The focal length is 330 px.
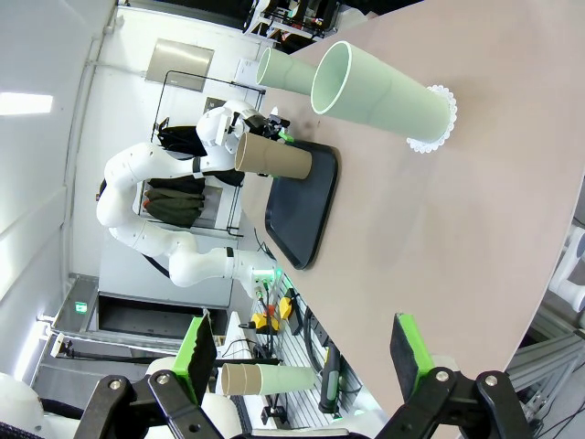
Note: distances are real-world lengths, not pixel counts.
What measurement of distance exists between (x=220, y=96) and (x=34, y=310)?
11.909 ft

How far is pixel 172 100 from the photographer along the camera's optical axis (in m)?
4.046

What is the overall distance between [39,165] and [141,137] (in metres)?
1.593

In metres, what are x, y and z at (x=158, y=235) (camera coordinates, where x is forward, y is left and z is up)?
(1.071, 0.459, -0.016)

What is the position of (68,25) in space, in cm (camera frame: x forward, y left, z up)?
(235.7, 231.7, 211.6)

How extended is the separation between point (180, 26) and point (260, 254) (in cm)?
413.1

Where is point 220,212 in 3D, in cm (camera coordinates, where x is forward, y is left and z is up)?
(473.5, 105.0, 26.3)

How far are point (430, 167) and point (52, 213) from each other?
412.0cm

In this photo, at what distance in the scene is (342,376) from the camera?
2.464 feet

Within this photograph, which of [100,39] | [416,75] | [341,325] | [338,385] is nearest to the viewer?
[416,75]

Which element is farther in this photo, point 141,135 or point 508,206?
point 141,135

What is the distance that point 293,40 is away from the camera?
120.49 inches

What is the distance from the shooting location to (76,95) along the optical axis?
3.273 m

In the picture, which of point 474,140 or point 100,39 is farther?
point 100,39

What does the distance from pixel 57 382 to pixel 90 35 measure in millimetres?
4024

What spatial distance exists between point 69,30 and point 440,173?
382.9 cm

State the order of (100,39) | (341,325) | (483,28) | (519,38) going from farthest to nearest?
(100,39)
(341,325)
(483,28)
(519,38)

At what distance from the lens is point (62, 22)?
7.231 feet

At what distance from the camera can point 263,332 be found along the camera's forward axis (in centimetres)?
113.2

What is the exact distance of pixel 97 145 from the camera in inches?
151.89

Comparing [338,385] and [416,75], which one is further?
[338,385]

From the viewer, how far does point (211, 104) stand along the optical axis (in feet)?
13.930

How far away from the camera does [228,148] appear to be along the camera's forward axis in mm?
853
